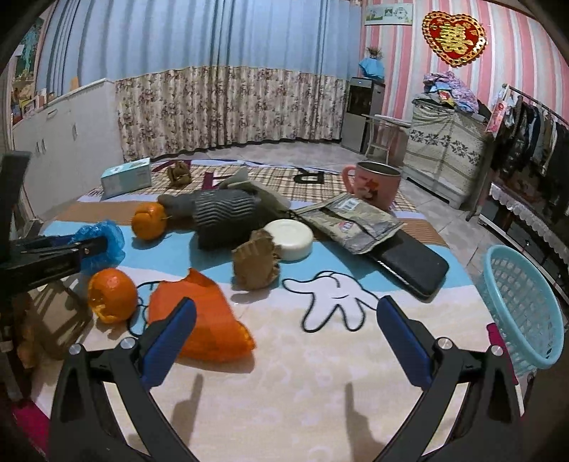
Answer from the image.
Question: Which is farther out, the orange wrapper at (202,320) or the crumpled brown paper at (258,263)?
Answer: crumpled brown paper

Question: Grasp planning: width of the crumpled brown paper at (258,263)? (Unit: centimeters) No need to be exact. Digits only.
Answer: 4

